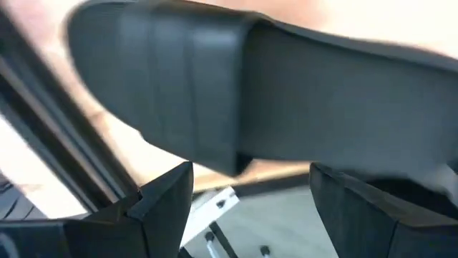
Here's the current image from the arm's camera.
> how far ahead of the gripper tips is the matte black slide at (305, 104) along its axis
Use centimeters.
About 8 centimeters.
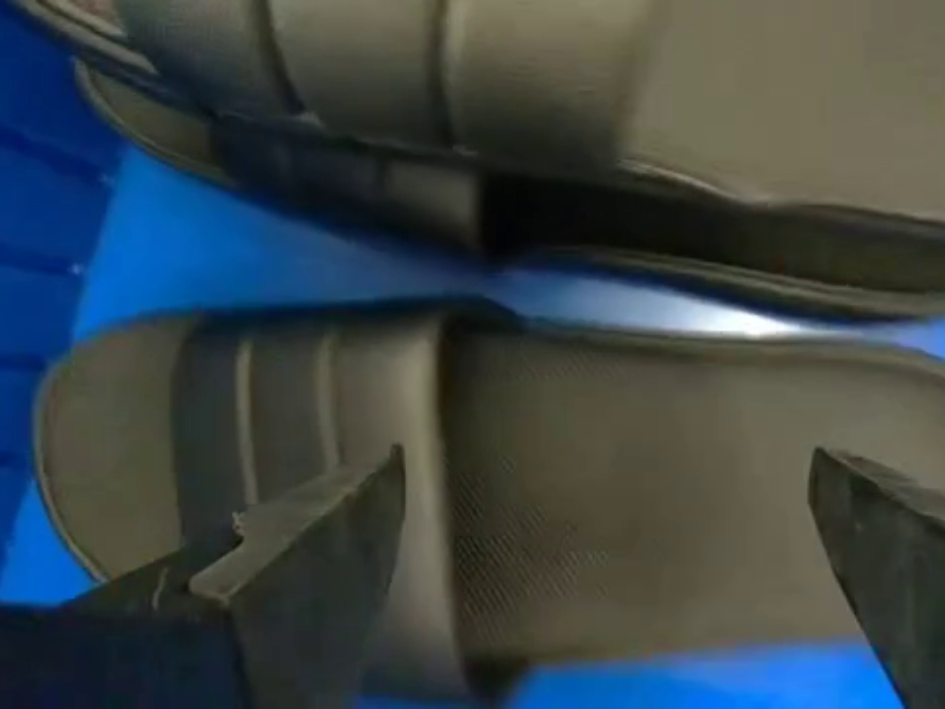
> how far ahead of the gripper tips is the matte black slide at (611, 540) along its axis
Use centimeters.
About 5 centimeters.
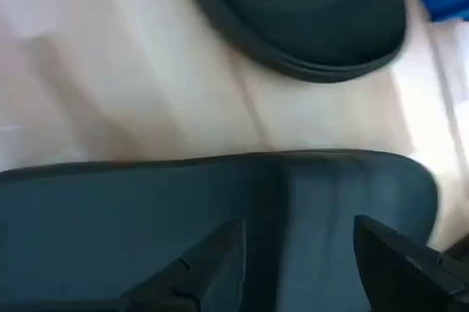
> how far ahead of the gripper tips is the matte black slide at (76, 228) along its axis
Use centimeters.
About 2 centimeters.
